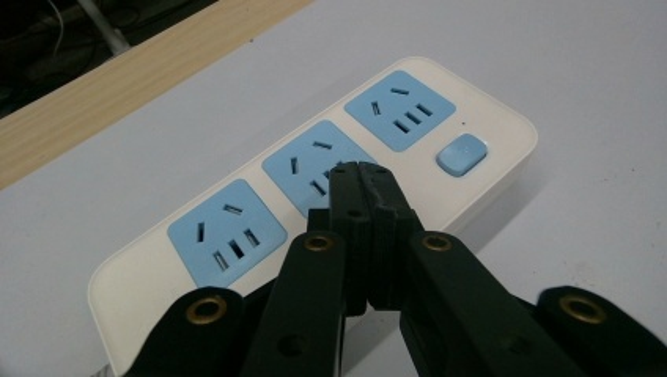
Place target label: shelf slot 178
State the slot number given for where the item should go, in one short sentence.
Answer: The item should go in shelf slot 178.
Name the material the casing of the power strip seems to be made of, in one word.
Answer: Plastic
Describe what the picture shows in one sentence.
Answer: A black gripper is held over a white power strip with three blue socket panels and a blue switch, resting on a pale surface.
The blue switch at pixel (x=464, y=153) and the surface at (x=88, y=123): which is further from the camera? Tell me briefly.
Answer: The surface at (x=88, y=123) is farther.
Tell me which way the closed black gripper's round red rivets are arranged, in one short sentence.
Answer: The gripper's round rivets are brass-coloured, not red, and they sit in a rough row across its arms.
